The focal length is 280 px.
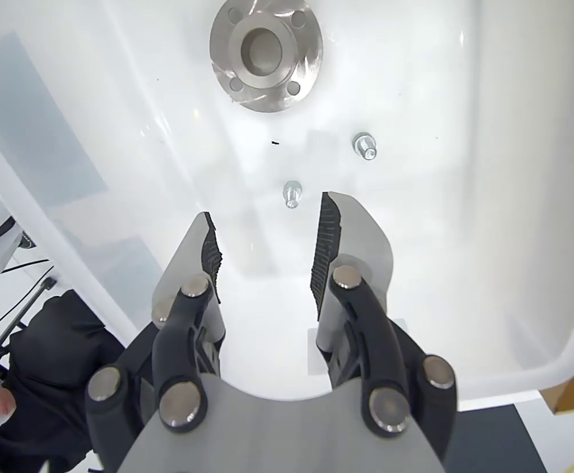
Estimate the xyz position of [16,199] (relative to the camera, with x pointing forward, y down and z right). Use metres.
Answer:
(0.085, -0.012, -0.088)

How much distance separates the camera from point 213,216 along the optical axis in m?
0.197

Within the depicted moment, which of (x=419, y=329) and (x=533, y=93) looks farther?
(x=419, y=329)

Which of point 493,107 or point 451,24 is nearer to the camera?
point 451,24

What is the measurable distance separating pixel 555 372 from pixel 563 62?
0.513ft

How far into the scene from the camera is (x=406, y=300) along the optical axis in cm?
23.6

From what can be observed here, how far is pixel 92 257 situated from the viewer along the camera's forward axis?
0.108 m

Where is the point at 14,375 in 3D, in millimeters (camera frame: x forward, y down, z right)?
(695, 363, -711)

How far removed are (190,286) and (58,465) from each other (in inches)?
40.24

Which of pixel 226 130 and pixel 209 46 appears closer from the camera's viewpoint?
pixel 209 46

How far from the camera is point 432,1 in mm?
118

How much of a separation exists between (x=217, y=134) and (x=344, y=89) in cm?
7.8

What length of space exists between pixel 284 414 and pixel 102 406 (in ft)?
0.136

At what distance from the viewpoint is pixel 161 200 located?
19.1 cm

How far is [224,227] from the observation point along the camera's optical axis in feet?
0.663

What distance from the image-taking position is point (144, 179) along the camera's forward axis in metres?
0.182

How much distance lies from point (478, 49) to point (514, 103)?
0.125ft

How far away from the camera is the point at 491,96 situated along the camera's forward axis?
0.140m

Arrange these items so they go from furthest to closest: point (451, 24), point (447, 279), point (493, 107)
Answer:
point (447, 279) → point (493, 107) → point (451, 24)

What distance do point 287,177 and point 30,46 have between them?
16.0cm

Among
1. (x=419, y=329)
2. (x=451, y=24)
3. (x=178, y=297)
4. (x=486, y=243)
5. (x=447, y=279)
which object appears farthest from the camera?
(x=419, y=329)

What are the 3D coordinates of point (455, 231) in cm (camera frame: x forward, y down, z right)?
(19.3, -0.2, 11.8)

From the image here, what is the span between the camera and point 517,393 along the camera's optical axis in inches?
5.00
